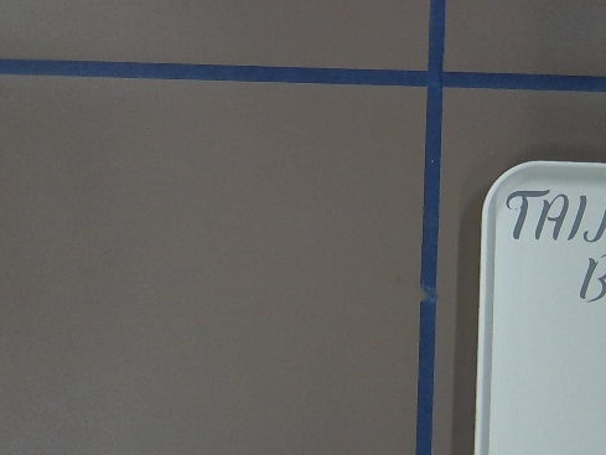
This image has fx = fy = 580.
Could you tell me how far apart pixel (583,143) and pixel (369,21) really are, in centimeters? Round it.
Approximately 15 cm.
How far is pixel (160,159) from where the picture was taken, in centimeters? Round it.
Approximately 37 cm.
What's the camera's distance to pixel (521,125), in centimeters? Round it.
Approximately 36 cm.
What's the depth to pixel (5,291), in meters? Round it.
Approximately 0.38 m.
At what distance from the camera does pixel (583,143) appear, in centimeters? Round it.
Approximately 35 cm.
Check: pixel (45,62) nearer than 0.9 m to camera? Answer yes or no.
Yes.
